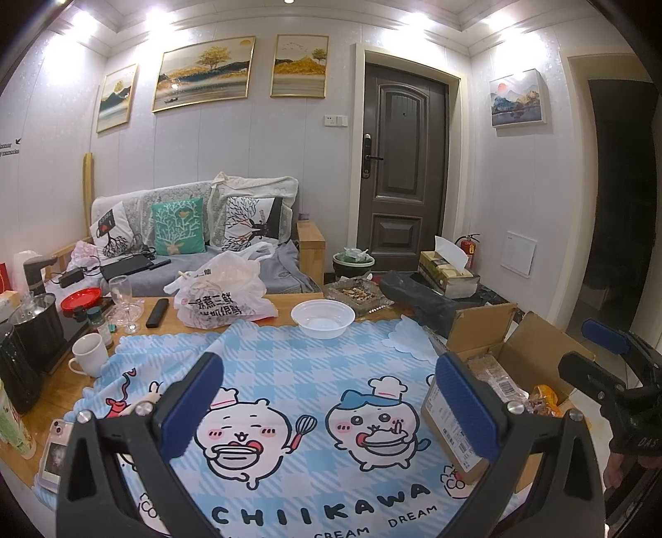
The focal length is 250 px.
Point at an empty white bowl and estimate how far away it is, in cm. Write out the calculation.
Location: (323, 316)
Opposite edges: (292, 319), (354, 319)
Span in pixels = 354 − 292 = 62 px
Actual span ≈ 13.5 cm
Distance from the camera = focal length × actual span ÷ span in pixels = 250 × 13.5 ÷ 62 = 54.4 cm
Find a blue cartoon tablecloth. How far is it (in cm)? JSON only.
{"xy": [290, 372], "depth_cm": 42.5}
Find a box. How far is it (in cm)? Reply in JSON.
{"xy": [538, 356], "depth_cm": 26.1}
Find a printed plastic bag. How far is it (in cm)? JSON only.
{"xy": [224, 298], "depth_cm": 48.5}
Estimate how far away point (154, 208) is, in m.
1.373
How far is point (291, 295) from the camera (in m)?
0.725
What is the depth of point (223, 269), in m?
0.490
